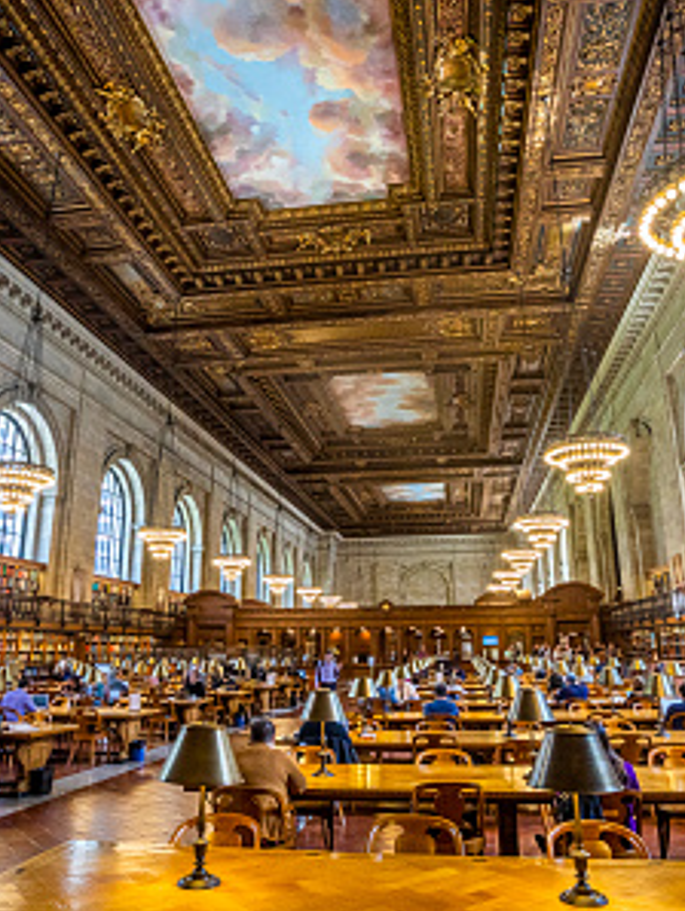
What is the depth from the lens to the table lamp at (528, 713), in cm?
458.2
